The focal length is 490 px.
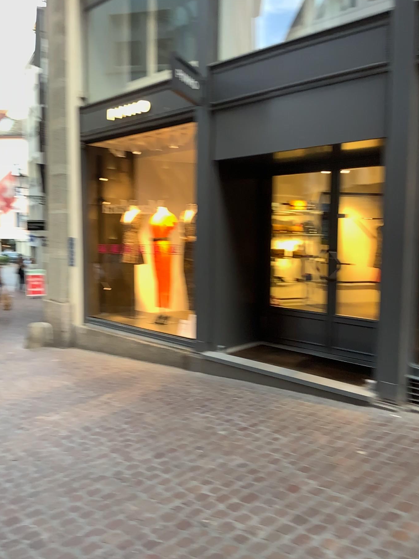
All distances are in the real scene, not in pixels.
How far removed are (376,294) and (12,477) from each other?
307cm

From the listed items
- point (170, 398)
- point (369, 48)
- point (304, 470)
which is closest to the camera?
point (304, 470)

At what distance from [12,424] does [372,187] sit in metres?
3.62

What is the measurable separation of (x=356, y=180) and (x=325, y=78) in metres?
0.99

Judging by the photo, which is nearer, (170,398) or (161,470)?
(161,470)

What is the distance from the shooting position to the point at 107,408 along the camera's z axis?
4466 mm

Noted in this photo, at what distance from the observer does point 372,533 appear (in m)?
2.39

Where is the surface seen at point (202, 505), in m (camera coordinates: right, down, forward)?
(-0.04, 1.24, 2.74)

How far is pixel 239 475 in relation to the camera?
307cm

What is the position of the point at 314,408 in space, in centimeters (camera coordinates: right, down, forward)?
(89, 109, 422)

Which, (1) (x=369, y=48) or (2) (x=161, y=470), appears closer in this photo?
(2) (x=161, y=470)

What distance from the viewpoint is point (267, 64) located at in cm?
488

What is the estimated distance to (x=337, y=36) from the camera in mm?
4350

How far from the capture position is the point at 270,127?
16.2 ft

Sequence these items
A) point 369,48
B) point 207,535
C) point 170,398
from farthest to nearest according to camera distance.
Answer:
point 170,398 > point 369,48 > point 207,535

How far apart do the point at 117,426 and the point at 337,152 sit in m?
3.05

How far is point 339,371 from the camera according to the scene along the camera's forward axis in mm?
4809

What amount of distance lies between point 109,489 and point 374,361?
249cm

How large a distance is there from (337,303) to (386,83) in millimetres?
1944

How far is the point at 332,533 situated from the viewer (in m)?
2.41

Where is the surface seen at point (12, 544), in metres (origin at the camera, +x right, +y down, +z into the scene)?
(-0.96, 1.29, 2.42)

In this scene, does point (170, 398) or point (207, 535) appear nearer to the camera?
point (207, 535)

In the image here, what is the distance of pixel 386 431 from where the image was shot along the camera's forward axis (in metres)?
3.67
